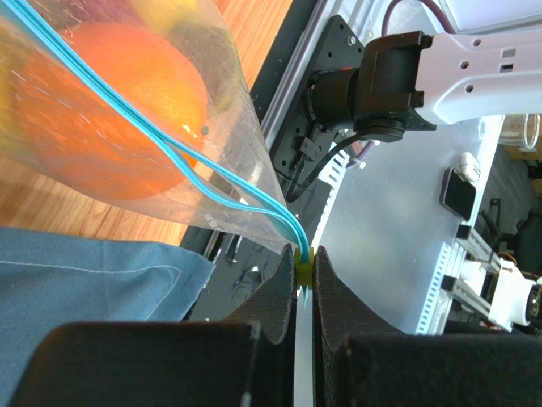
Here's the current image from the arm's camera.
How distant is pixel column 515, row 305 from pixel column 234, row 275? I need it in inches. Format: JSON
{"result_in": 31.1}
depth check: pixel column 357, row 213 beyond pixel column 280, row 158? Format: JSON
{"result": true}
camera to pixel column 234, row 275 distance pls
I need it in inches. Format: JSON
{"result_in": 15.1}
